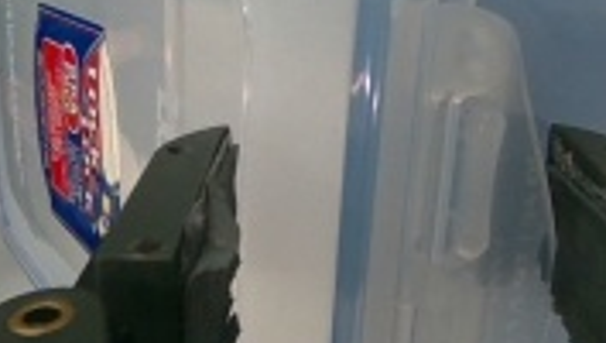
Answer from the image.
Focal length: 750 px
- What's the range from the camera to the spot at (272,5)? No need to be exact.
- roughly 4 inches
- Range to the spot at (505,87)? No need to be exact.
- roughly 3 inches
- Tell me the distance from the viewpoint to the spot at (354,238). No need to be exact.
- roughly 3 inches
